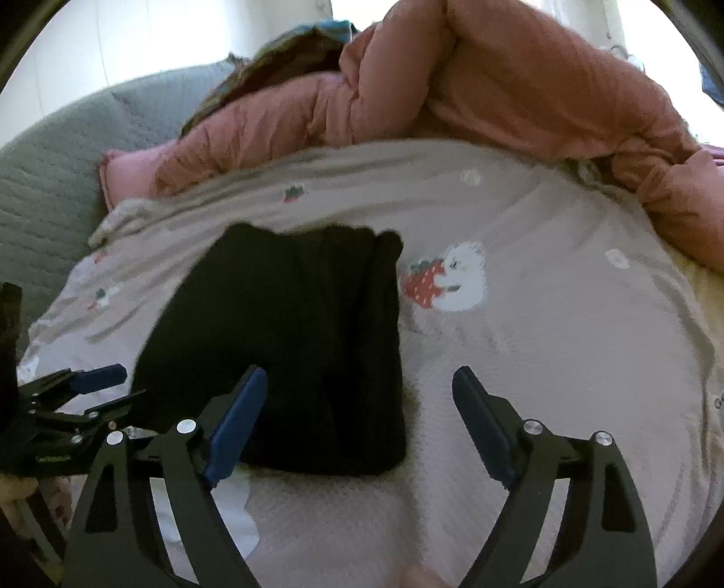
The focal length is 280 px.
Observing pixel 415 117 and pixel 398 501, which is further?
pixel 415 117

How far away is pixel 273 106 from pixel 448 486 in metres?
0.624

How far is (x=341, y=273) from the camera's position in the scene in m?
0.208

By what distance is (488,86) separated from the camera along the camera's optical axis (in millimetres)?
330

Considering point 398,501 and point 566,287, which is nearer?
point 398,501

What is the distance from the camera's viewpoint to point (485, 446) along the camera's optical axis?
0.242 feet

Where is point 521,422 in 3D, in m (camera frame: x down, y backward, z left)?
(0.039, -0.070, -0.051)

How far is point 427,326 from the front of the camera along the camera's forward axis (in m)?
0.216

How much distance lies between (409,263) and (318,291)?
0.374 ft

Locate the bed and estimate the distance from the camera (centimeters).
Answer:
[497, 91], 32.4 centimeters

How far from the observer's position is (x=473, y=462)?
0.127 metres

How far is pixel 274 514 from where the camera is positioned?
0.119m

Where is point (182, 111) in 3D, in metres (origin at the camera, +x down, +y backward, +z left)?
(-0.860, -0.868, 0.818)

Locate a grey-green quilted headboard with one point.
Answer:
(49, 172)

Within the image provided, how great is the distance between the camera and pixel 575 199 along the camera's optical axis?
0.294 metres

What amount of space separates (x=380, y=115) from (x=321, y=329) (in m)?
0.417

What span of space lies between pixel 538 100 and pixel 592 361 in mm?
383

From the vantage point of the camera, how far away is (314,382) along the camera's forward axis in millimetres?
141

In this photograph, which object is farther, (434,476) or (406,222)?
(406,222)
